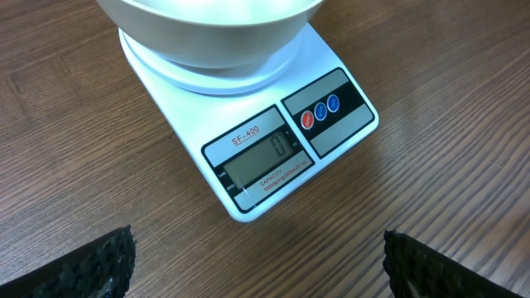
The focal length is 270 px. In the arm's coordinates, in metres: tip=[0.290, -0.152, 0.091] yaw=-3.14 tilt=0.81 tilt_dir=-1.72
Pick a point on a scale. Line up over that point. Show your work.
Scale: at (248, 141)
Spot straight below the gripper: (240, 245)
Offset right in the image ≈ 0.001 m
Offset up in the image ≈ 0.071 m
Image right, in the arm's axes = (cos(yaw), sin(yaw)) = (cos(-3.14), sin(-3.14)) = (-1.000, -0.002)
Image up, in the arm's axes = (-sin(yaw), cos(yaw)) = (0.002, -1.000)
Move = offset right · image right + offset up · image up = 0.001 · (-1.000, -0.002) + 0.071 · (0.002, -1.000) = (-0.001, -0.071) m
Target = tip + move = (0.290, -0.152) + (-0.001, -0.071) = (0.289, -0.223) m
Distance to move = √((-0.001)² + (-0.071)²) = 0.071 m
Lined up to begin with (within 0.02 m)? 0.071 ≥ 0.02, so no
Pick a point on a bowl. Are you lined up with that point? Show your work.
Bowl: at (207, 33)
Spot straight below the gripper: (240, 245)
Offset right in the image ≈ -0.028 m
Offset up in the image ≈ 0.095 m
Image right, in the arm's axes = (cos(yaw), sin(yaw)) = (cos(-3.14), sin(-3.14)) = (-1.000, -0.002)
Image up, in the arm's axes = (-sin(yaw), cos(yaw)) = (0.002, -1.000)
Move = offset right · image right + offset up · image up = -0.028 · (-1.000, -0.002) + 0.095 · (0.002, -1.000) = (0.028, -0.095) m
Target = tip + move = (0.290, -0.152) + (0.028, -0.095) = (0.318, -0.247) m
Distance to move = √(0.028² + (-0.095)²) = 0.099 m
Lined up (within 0.02 m)? 0.099 ≥ 0.02, so no
